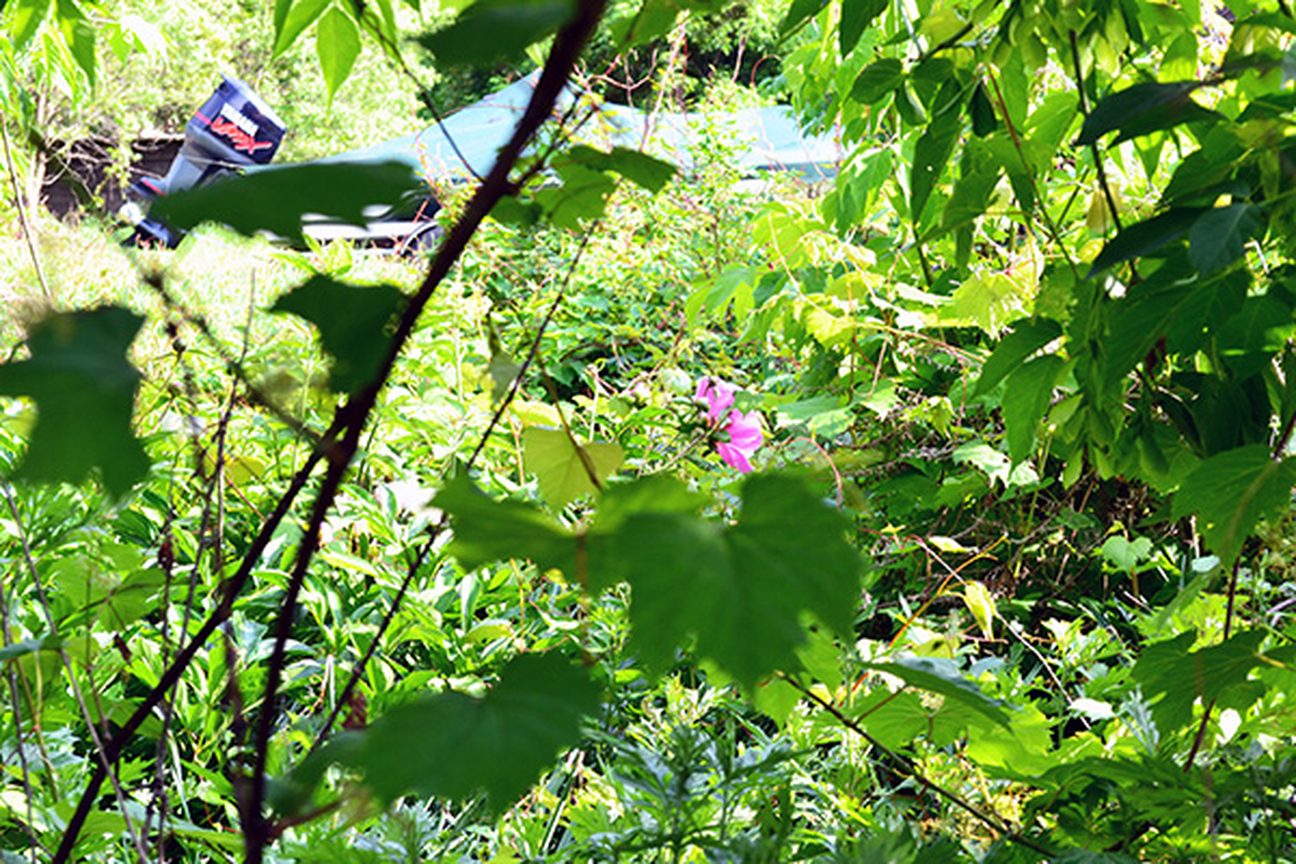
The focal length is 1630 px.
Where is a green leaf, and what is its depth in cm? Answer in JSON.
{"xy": [294, 197], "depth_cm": 62.2}
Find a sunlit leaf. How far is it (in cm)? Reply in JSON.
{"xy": [465, 739], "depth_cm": 60.5}
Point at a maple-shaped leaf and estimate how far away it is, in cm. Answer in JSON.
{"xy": [735, 579], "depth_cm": 58.7}
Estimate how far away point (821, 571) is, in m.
0.591
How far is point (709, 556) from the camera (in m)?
0.594
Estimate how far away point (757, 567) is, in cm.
59.3
